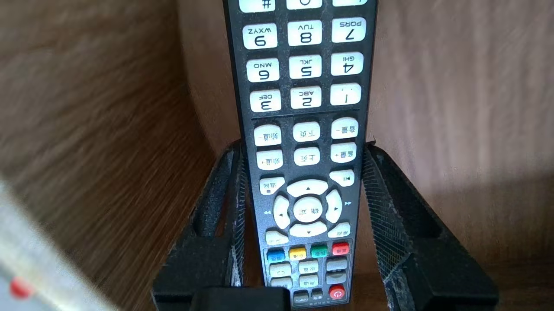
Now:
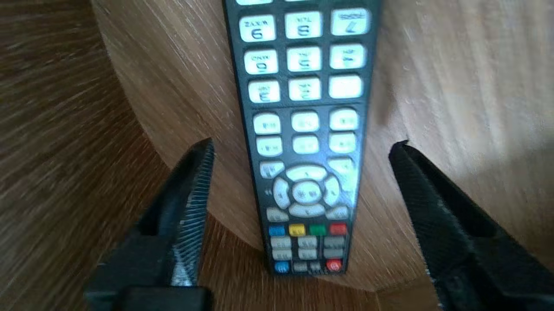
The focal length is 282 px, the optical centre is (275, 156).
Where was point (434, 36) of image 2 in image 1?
[447, 62]
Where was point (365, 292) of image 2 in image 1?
hidden
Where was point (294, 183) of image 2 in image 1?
moved
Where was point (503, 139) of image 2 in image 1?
[489, 163]
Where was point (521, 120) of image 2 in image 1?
[507, 150]
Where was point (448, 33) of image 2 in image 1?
[459, 63]
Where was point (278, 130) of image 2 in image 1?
moved
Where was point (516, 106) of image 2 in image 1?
[505, 137]
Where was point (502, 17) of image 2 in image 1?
[507, 58]
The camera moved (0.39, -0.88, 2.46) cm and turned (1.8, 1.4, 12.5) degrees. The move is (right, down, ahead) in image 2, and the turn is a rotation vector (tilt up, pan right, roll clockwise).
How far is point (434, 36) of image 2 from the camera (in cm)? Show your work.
Match in image 1: (447, 62)
Lens distortion: small
With the camera's turn undone = (447, 62) rotated by (-1.8, -1.4, -12.5) degrees = (413, 40)
Parallax in x = 413 − 434 = -21 px
Pixels from centre = 413 − 275 = 138 px
Depth = (focal length × move right − pixels from centre × move ahead) ÷ parallax = (282 × 0.39 − 138 × 2.46) ÷ (-21) = (109.98 − 339.48) ÷ (-21) = -229.5 ÷ (-21) = 10.9 cm
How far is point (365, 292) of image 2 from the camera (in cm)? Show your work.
Match in image 1: hidden, so can't triangulate
Estimated depth ≈ 19.8 cm
